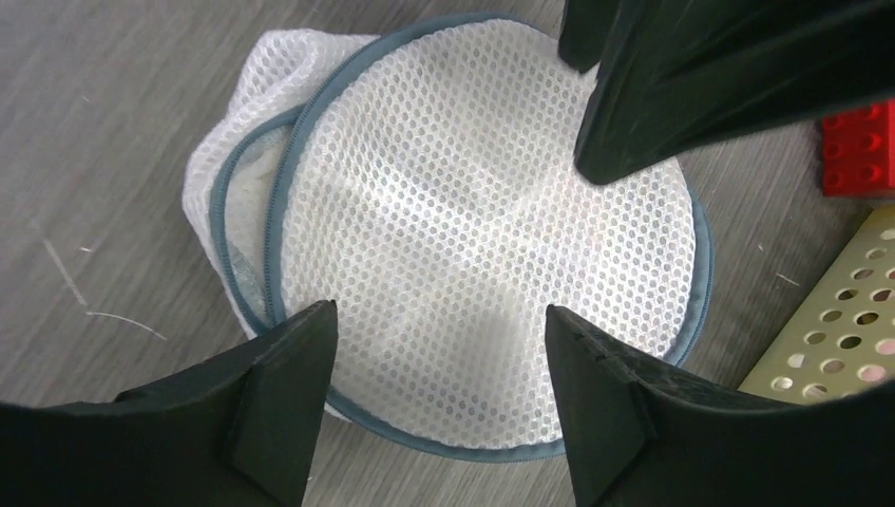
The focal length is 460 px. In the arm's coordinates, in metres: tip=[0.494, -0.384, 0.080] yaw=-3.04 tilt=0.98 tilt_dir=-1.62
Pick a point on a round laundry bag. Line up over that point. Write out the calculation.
Round laundry bag: pixel (389, 195)
Spot straight below the gripper: (431, 309)
Gap right in the image ≈ -0.015 m
Gap up in the image ≈ 0.041 m
Image right, in the arm's axes = (cos(yaw), sin(yaw)) = (cos(-3.04), sin(-3.04)) = (-0.995, -0.101)
Image up, in the arm's axes = (-sin(yaw), cos(yaw)) = (0.101, -0.995)
Move = gap right × image right + gap up × image up = -0.015 × (-0.995, -0.101) + 0.041 × (0.101, -0.995) = (0.019, -0.039) m
New position = tip + move = (0.494, -0.384) + (0.019, -0.039) = (0.513, -0.423) m
Length of the move = √(0.019² + (-0.039)²) = 0.043 m
Lined up before moving (within 0.02 m)? 0.043 ≥ 0.02, so no
